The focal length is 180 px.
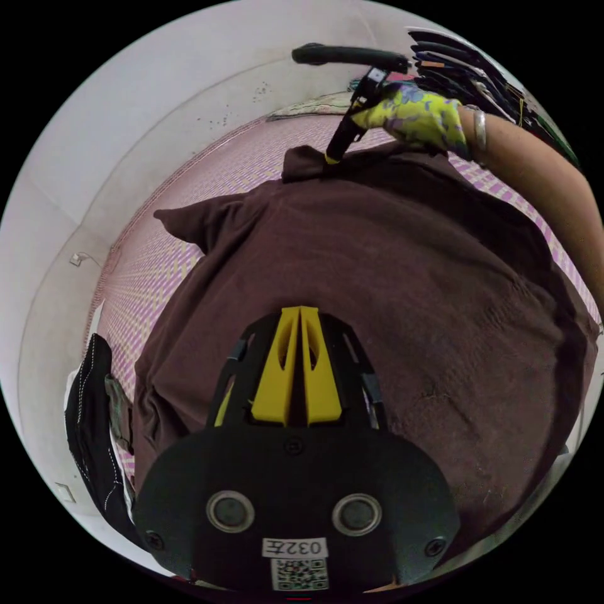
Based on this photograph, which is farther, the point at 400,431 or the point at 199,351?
the point at 199,351

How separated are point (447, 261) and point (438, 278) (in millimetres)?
25

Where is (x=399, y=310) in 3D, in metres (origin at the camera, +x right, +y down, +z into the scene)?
(0.079, 0.002, 0.135)

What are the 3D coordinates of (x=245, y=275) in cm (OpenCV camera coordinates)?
(-7.3, -4.0, 20.5)

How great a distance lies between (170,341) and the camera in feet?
0.702

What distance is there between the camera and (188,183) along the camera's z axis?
0.726 metres

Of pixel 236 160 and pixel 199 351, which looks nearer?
pixel 199 351

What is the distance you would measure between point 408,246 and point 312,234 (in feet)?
0.354

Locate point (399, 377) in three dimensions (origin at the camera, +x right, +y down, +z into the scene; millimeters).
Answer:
(70, 51, 116)

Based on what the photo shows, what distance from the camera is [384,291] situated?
0.474 feet

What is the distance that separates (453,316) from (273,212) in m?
0.259

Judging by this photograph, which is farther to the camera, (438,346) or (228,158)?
(228,158)

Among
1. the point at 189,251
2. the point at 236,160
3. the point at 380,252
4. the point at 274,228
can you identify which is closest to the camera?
the point at 380,252

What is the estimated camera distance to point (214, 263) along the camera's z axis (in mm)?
228

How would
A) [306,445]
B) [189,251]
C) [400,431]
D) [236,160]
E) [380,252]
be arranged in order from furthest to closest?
[236,160] > [189,251] > [380,252] > [400,431] > [306,445]

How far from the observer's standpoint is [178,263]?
0.329m

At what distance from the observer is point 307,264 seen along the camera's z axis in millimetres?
181

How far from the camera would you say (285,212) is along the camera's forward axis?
230 mm

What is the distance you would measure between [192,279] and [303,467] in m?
0.270

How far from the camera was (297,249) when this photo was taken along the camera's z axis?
195 mm

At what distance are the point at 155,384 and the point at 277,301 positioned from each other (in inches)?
9.08

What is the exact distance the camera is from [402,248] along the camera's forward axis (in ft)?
0.510

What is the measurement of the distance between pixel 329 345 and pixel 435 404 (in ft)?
0.323
